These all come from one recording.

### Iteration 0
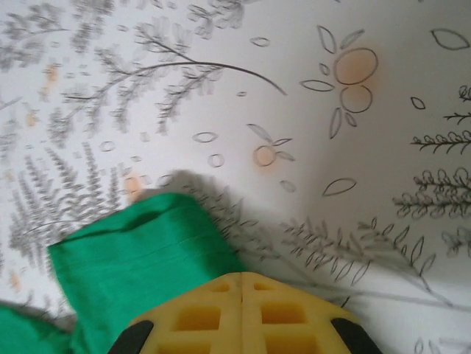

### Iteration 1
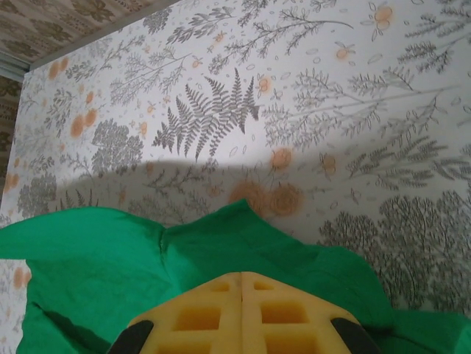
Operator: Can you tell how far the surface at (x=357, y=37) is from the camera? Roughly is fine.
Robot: 248 millimetres
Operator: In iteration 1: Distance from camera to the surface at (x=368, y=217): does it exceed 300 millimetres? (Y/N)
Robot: N
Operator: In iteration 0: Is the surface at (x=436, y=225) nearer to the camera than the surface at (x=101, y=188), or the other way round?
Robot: The surface at (x=436, y=225)
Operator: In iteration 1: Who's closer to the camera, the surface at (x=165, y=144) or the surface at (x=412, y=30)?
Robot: The surface at (x=412, y=30)
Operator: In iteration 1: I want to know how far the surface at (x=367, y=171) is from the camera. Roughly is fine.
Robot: 228 millimetres
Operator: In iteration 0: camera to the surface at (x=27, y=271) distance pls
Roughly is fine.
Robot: 226 millimetres
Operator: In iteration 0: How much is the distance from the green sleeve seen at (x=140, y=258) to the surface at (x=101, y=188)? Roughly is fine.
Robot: 49 millimetres
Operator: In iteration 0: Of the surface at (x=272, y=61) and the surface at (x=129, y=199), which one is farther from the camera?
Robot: The surface at (x=129, y=199)
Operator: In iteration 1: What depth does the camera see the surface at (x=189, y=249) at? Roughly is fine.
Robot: 253 millimetres
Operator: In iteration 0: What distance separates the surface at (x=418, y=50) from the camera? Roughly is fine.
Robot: 81 millimetres
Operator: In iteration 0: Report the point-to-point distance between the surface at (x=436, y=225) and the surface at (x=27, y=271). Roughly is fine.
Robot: 274 millimetres
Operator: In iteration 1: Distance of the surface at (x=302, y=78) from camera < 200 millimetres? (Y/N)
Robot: N
